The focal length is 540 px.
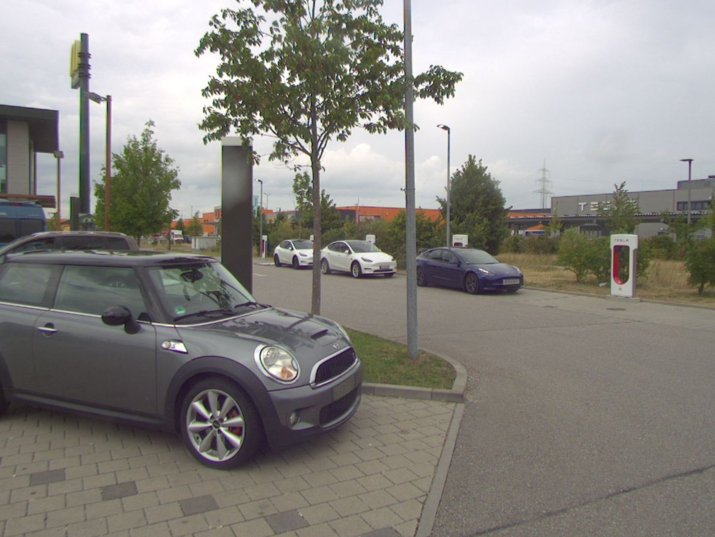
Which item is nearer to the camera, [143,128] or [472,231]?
[143,128]

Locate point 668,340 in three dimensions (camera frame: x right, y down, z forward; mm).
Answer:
(4976, 1106, 9002)

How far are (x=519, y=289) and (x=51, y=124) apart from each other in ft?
107

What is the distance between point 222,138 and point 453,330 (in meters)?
4.95

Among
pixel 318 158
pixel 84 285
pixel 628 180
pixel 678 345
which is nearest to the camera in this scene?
pixel 84 285

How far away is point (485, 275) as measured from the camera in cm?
1704

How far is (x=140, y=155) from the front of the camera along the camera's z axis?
56.3 ft

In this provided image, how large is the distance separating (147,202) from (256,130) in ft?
39.5

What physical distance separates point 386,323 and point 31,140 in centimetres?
4277

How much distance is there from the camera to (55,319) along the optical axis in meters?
4.17

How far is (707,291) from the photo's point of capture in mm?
15971

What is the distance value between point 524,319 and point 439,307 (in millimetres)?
2196

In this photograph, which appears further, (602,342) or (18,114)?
(18,114)

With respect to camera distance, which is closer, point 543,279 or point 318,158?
point 318,158

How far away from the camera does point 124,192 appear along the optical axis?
17.3m

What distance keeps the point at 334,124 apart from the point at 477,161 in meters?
23.4

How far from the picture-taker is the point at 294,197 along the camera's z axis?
36608 mm

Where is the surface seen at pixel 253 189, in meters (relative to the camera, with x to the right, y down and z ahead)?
(-1.75, -1.28, 8.98)

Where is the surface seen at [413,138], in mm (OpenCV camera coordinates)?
(680, -1512, 6538)

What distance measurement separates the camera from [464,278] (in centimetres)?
1787

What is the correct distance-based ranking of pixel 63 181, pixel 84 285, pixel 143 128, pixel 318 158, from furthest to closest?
pixel 63 181, pixel 143 128, pixel 318 158, pixel 84 285

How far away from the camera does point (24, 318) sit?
4.32 m

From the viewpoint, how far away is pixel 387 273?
24.8 meters
